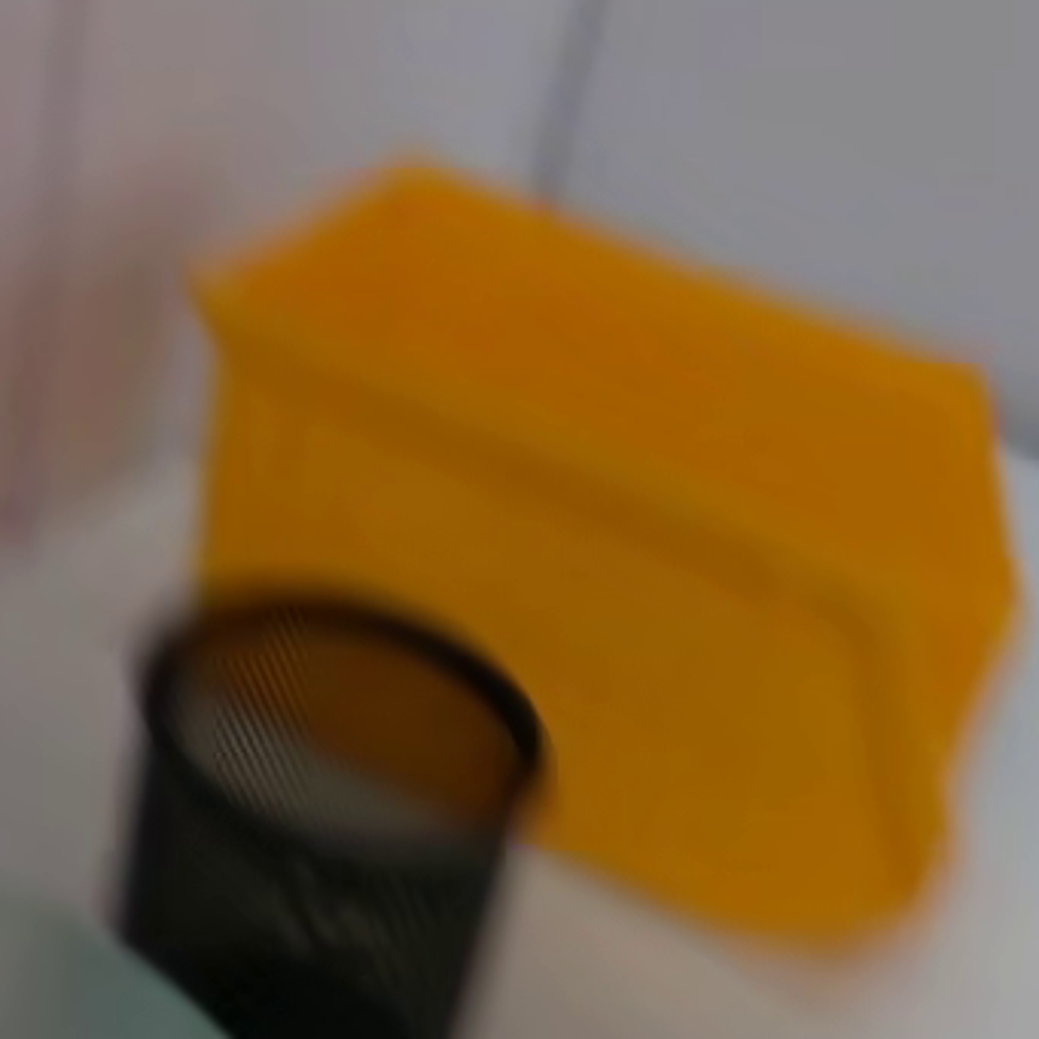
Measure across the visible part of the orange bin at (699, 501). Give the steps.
Physical span ≈ 22.5 cm
Opposite edges: (217, 410), (972, 694)
Apparent span = √((972 − 217)² + (694 − 410)²) = 807 px
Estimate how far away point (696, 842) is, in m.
0.464
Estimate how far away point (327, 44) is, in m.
0.631
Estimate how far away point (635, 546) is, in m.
0.437
